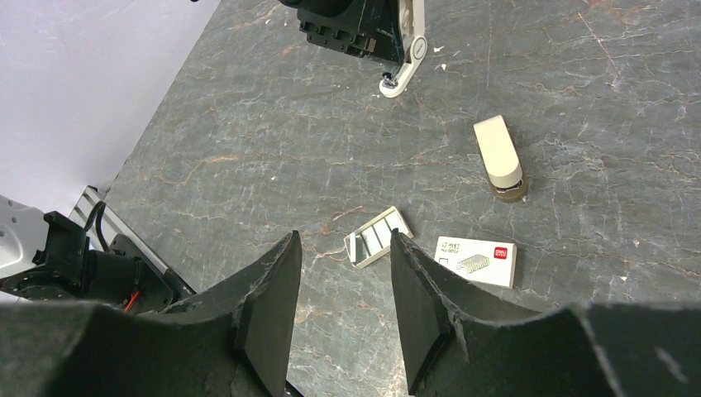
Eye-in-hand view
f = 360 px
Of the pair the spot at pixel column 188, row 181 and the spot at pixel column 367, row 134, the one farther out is the spot at pixel column 188, row 181.
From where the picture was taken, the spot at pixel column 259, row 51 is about 53cm away.
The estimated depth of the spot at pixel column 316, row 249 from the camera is 35cm.
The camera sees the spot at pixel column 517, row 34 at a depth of 32cm.
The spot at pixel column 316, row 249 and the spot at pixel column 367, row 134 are 13cm apart.
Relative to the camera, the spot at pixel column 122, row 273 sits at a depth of 44cm.
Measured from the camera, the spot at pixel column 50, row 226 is 38cm away.
